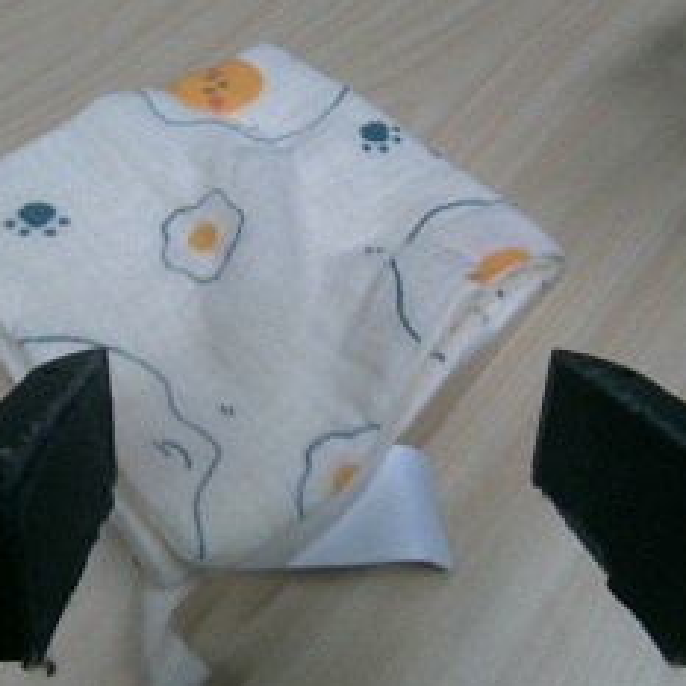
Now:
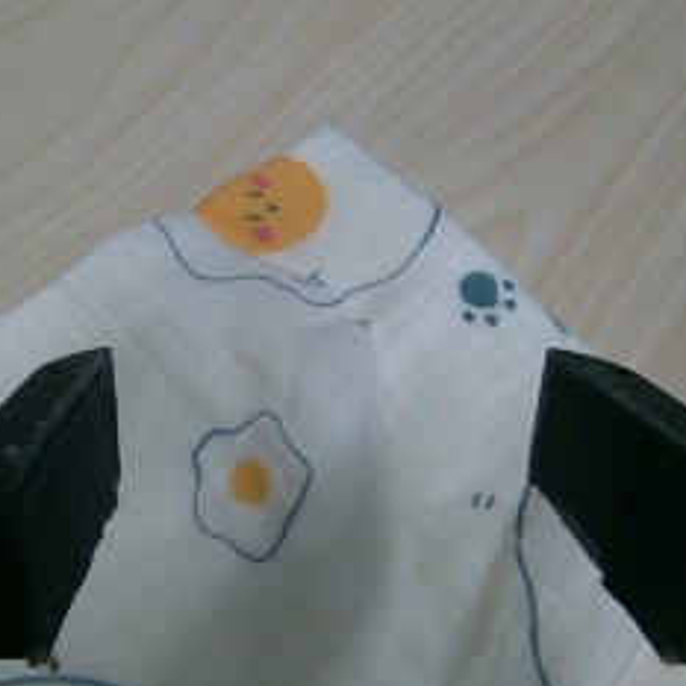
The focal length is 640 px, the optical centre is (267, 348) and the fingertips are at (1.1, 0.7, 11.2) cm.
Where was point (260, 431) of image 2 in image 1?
[211, 203]
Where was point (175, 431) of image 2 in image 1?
[149, 209]
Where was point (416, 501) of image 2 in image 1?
[325, 251]
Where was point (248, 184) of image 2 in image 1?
[206, 72]
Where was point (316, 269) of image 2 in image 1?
[256, 123]
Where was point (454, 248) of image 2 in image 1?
[357, 109]
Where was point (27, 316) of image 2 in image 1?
[44, 144]
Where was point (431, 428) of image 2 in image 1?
[336, 209]
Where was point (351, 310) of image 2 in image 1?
[281, 145]
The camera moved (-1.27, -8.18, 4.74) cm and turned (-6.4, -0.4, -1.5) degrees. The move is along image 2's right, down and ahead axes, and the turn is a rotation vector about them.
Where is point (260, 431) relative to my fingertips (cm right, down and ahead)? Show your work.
In image 1: (211, 203)
Lens distortion: small
Without the rotation = (211, 203) rotated by (6.4, 0.4, 1.5) degrees = (219, 124)
Disparity in y = 124 - 431 = -307 px
Pixels from centre = 124 - 348 = -224 px
Depth = (focal length * move down - pixels from centre * move ahead) / disparity = (640 * (-8.18) - (-224) * 4.74) / (-307) = (-5235.2 - (-1061.76)) / (-307) = -4173.44 / (-307) = 13.6 cm
Right of the camera = (x - centre x) * depth / focal length = (260 - 267) * 13.6 / 640 = -0.1 cm
Down from the camera = (y - centre y) * depth / focal length = (431 - 348) * 13.6 / 640 = 1.8 cm
Offset = (right, down, depth) - fingertips = (-0.1, 1.8, 13.6) - (1.1, 0.7, 11.2) = (-1.2, 1.1, 2.4) cm
Would the fingertips close on that exact spot? no
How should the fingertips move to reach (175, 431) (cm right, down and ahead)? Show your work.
In image 1: (149, 209)
Lens distortion: small
Without the rotation = (149, 209) rotated by (6.4, 0.4, 1.5) degrees = (155, 129)
Disparity in y = 129 - 431 = -302 px
Pixels from centre = 129 - 348 = -219 px
Depth = (focal length * move down - pixels from centre * move ahead) / disparity = (640 * (-8.18) - (-219) * 4.74) / (-302) = (-5235.2 - (-1038.06)) / (-302) = -4197.14 / (-302) = 13.9 cm
Right of the camera = (x - centre x) * depth / focal length = (175 - 267) * 13.9 / 640 = -2.0 cm
Down from the camera = (y - centre y) * depth / focal length = (431 - 348) * 13.9 / 640 = 1.8 cm
Offset = (right, down, depth) - fingertips = (-2.0, 1.8, 13.9) - (1.1, 0.7, 11.2) = (-3.1, 1.1, 2.7) cm
Would the fingertips close on that exact spot? no
